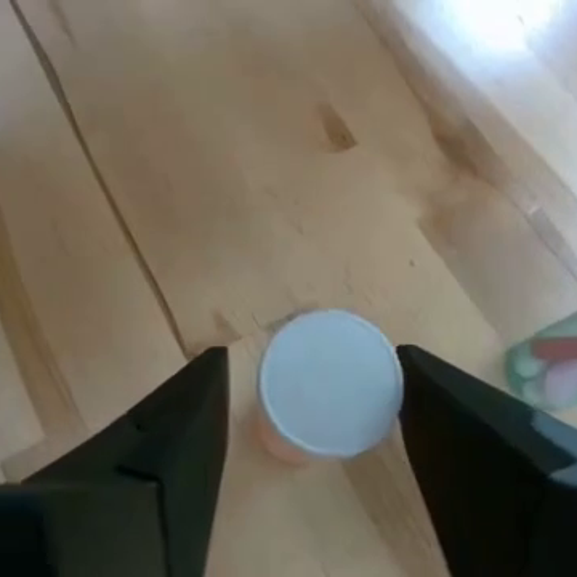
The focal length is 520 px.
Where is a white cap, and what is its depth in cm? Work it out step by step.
Location: (329, 367)
Edges: (330, 310), (330, 455)
Size in pixels = 455 − 310 = 145 px
Physical size ≈ 2.6 cm
Distance from the camera = focal length × physical size / size in pixels = 520 × 2.6 / 145 = 9.3 cm
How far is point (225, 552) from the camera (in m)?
0.14
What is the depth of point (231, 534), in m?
0.14
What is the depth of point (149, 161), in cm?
17.8
